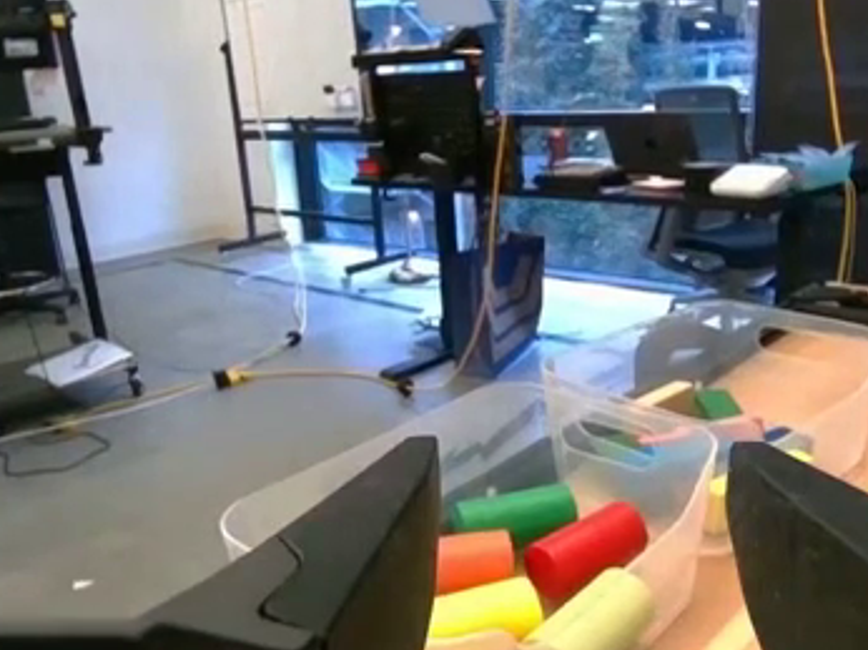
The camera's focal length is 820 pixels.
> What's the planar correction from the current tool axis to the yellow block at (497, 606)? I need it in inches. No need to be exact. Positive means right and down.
[0, 7]
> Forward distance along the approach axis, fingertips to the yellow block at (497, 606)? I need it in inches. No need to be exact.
7
